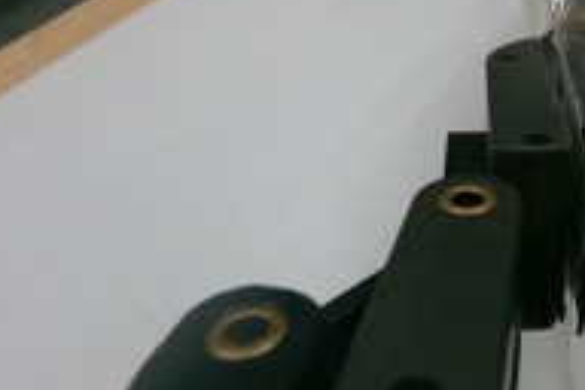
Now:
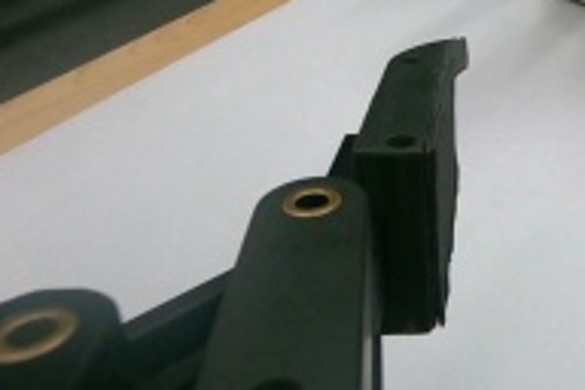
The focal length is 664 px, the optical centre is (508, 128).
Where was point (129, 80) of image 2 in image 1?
[84, 38]
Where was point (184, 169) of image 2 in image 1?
[143, 122]
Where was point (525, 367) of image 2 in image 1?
hidden
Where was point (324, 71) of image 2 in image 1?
[282, 14]
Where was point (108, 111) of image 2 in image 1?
[64, 70]
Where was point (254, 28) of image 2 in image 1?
out of view
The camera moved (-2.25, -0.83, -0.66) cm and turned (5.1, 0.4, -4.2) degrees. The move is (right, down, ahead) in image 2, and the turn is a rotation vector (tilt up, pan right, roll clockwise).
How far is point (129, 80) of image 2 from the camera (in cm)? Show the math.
Match in image 1: (84, 38)
Lens distortion: small
With the camera's turn undone = (84, 38) rotated by (-5.1, -0.4, 4.2) degrees = (87, 67)
Shift in x = 87 - 129 = -42 px
Pixels from centre = 87 - 508 = -421 px
Depth = (focal length * move right - pixels from centre * move ahead) / shift = (664 * (-2.25) - (-421) * (-0.66)) / (-42) = (-1494 - 277.86) / (-42) = -1771.86 / (-42) = 42.2 cm
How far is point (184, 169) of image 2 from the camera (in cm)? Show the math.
Match in image 1: (143, 122)
Lens distortion: small
With the camera's turn undone = (143, 122) rotated by (-5.1, -0.4, 4.2) degrees = (136, 154)
Shift in x = 136 - 184 = -48 px
Pixels from centre = 136 - 508 = -372 px
Depth = (focal length * move right - pixels from centre * move ahead) / shift = (664 * (-2.25) - (-372) * (-0.66)) / (-48) = (-1494 - 245.52) / (-48) = -1739.52 / (-48) = 36.2 cm
